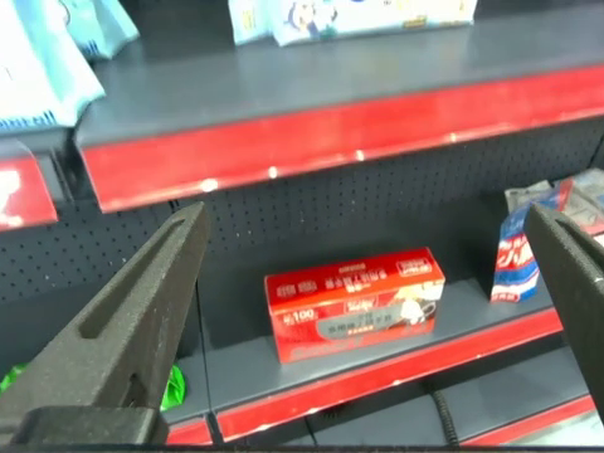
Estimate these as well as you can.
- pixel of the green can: no green can in this image
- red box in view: yes
